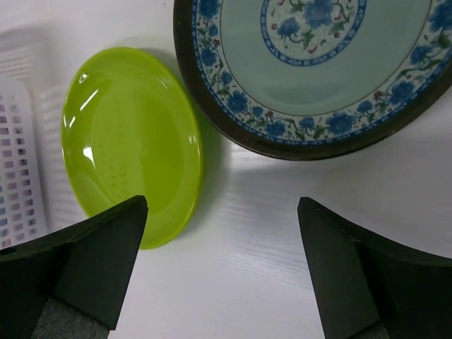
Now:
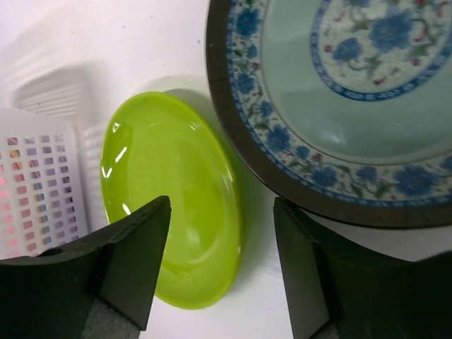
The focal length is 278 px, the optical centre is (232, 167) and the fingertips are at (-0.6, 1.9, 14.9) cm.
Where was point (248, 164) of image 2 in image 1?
[212, 122]
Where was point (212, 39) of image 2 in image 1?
[180, 18]
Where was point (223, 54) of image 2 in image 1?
[189, 32]
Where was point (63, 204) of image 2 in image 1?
[17, 165]
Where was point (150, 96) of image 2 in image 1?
[118, 51]
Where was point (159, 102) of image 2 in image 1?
[128, 57]
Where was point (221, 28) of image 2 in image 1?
[187, 9]
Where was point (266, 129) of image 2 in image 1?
[227, 94]
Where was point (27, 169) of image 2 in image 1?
out of view
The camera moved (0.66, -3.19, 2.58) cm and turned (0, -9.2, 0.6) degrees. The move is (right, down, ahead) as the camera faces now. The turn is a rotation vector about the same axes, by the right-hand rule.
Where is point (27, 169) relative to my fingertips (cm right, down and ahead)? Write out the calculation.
Match in image 1: out of view, so can't triangulate
Depth by eye ≈ 24.3 cm
Right of the camera ≈ -18.1 cm
Down from the camera ≈ 0.1 cm
Offset = (right, down, depth) − fingertips = (-18.1, 0.1, 24.3) − (-0.6, 1.9, 14.9) = (-17.5, -1.8, 9.4) cm
Would closing now pinch that exact spot? no
